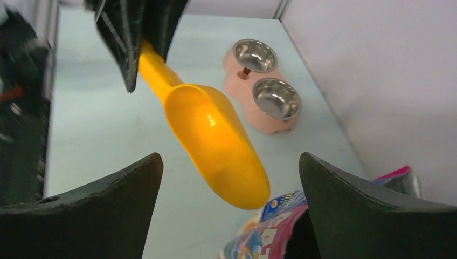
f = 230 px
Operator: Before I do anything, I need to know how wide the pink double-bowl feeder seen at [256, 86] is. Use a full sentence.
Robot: The true width of the pink double-bowl feeder seen at [256, 86] is 14.7 centimeters.
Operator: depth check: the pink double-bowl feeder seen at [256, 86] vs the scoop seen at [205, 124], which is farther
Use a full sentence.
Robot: Comparing the scoop seen at [205, 124] and the pink double-bowl feeder seen at [256, 86], the more distant object is the pink double-bowl feeder.
